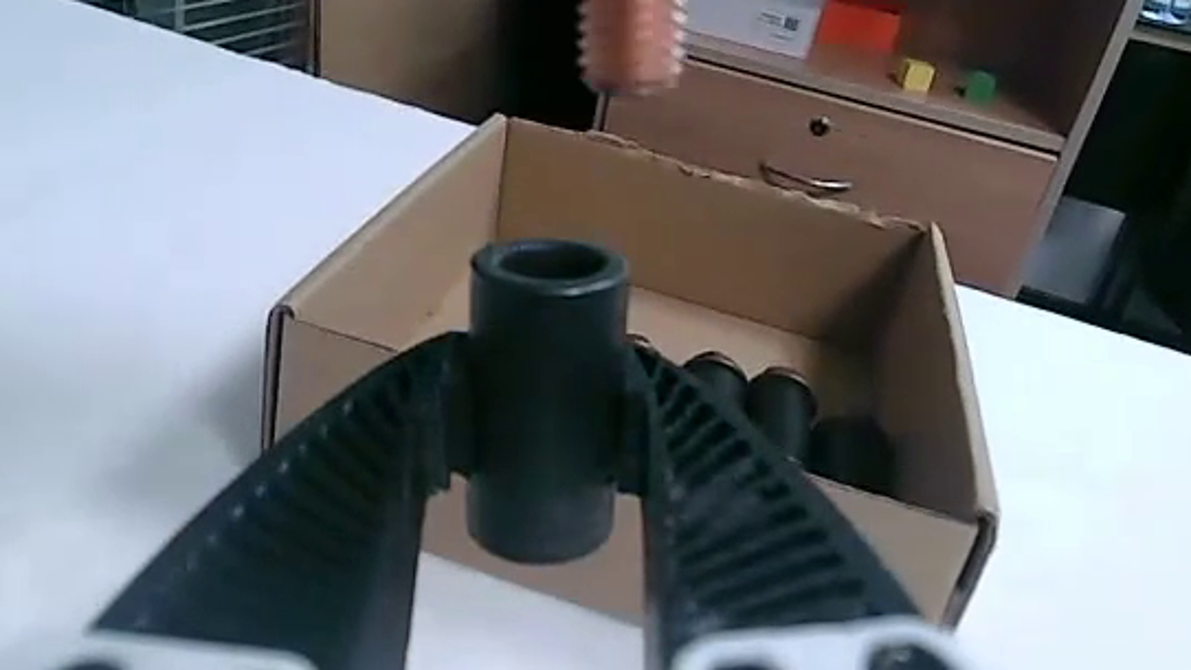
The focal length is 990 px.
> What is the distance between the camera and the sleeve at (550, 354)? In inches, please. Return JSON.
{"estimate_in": 4.7}
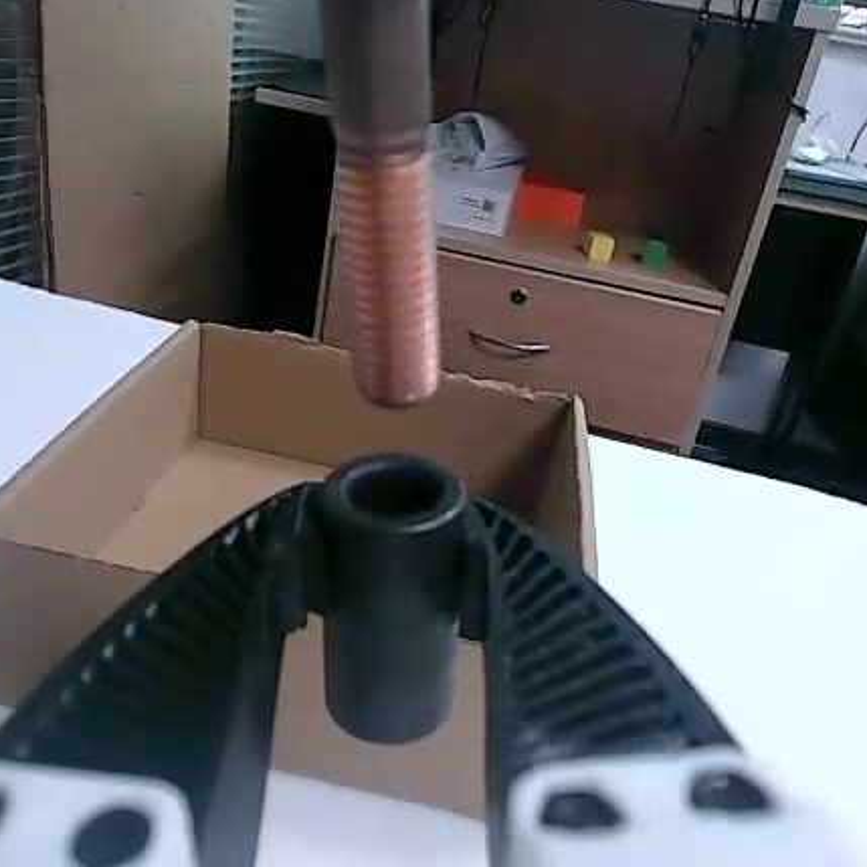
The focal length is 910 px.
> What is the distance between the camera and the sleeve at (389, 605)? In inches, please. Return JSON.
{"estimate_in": 4.6}
